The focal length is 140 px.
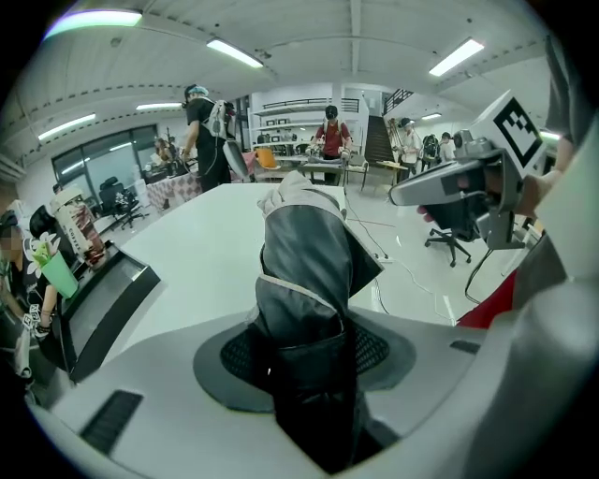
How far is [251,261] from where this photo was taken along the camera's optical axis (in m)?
0.220

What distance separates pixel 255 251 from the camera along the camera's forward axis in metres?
0.242

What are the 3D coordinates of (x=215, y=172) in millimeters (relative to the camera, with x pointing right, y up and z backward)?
(-883, 679, -1244)

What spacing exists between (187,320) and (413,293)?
1.439 meters

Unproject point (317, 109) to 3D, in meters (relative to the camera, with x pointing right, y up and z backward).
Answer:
(0.376, 3.027, -2.626)

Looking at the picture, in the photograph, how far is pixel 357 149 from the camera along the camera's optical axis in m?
4.889

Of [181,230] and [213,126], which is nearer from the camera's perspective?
[181,230]

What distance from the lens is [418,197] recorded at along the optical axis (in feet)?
0.431

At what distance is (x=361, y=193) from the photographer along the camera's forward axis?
290.1cm

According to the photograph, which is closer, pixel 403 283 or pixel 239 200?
pixel 239 200

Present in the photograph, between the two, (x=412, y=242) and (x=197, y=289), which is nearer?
(x=197, y=289)

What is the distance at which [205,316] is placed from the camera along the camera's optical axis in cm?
13.9

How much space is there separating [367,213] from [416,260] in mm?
1069

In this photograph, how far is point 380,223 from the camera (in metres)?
1.881

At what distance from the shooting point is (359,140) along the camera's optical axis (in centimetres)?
465.5

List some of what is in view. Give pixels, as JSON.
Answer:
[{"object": "umbrella", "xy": [304, 252]}]

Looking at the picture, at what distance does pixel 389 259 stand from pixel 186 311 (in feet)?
5.153

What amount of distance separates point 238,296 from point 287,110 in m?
4.119
